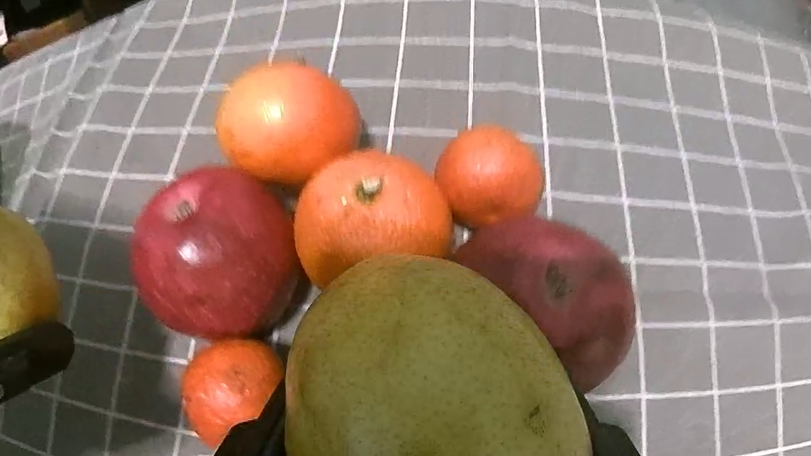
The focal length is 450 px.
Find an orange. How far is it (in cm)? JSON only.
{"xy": [371, 202], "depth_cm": 15.2}
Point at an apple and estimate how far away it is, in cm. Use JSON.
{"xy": [214, 255], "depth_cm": 13.8}
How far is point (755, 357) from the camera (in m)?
0.170
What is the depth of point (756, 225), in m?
0.194
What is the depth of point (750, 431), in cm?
15.8
